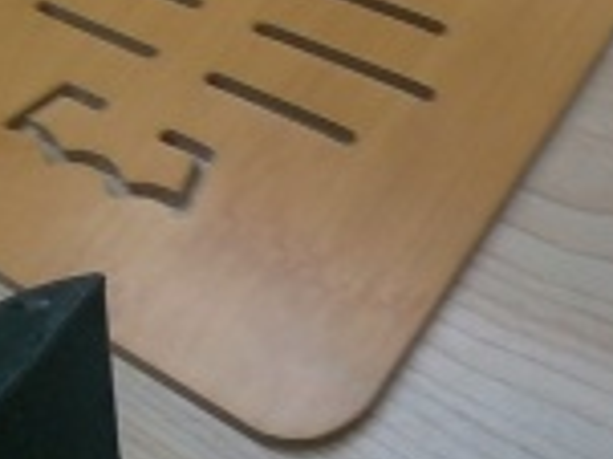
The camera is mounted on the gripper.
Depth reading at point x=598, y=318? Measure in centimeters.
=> 13.5 cm
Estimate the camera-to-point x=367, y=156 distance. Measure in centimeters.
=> 15.7 cm
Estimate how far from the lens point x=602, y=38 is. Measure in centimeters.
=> 16.1 cm
